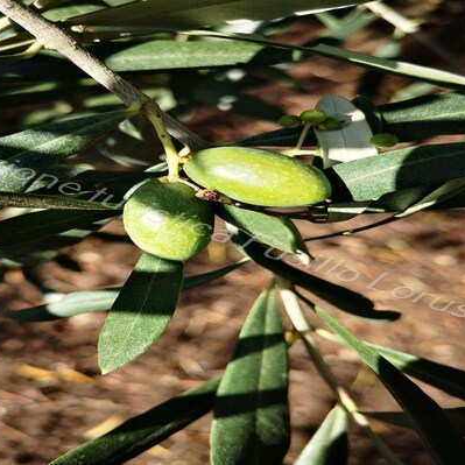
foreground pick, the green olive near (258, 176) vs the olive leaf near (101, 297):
green olive
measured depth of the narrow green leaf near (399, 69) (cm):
20
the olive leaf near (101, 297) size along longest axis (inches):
2
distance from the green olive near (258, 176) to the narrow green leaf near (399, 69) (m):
0.03
